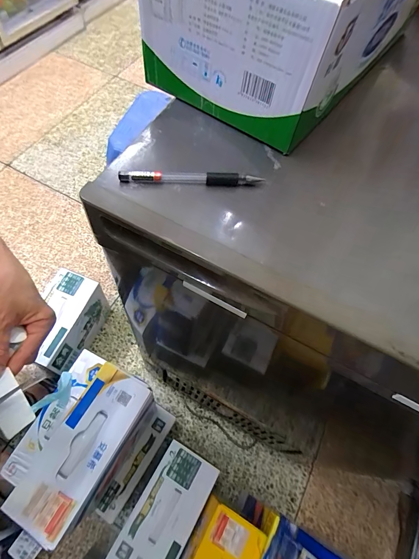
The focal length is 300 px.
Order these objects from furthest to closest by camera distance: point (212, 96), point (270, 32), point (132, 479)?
point (132, 479) → point (212, 96) → point (270, 32)

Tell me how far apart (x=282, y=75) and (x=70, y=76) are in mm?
2131

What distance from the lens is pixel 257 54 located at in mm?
284

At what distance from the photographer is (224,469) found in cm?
89.4

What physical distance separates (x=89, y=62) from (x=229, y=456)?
233.8 centimetres

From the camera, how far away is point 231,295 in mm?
281

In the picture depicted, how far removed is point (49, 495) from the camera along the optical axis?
0.438 metres

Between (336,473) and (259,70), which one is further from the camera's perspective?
(336,473)

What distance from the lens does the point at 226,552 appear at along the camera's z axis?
0.552 metres

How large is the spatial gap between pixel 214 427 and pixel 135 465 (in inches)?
11.23

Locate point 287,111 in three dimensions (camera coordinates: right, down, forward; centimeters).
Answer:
(7.1, -15.6, 29.9)

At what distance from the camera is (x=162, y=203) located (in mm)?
308

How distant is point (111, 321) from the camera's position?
1071 mm

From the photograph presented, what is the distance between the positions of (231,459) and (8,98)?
2124mm

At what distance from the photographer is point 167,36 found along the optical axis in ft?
1.055

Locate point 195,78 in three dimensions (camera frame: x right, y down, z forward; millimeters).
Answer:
(-17, -214, 333)

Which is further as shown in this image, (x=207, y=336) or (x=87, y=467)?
(x=207, y=336)

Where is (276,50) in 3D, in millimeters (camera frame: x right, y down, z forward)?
(55, -193, 272)

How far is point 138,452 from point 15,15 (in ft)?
8.033

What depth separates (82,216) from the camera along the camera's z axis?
1316 mm

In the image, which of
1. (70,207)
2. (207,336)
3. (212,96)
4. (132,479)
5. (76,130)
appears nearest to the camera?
(212,96)

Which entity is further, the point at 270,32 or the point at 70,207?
the point at 70,207

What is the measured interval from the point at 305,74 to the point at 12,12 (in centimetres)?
238.8
